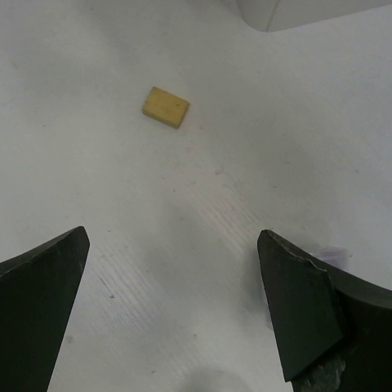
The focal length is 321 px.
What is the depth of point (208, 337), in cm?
25.3
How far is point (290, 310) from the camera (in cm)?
10.6
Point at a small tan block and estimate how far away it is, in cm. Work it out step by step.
Location: (166, 106)
Edge pixels: (146, 99), (184, 115)
Size in pixels = sqrt((184 - 146)**2 + (115 - 99)**2) = 41 px
Actual size ~ 3.4 cm
Distance = focal length * actual size / size in pixels = 321 * 3.4 / 41 = 26.6 cm
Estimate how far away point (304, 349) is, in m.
0.09
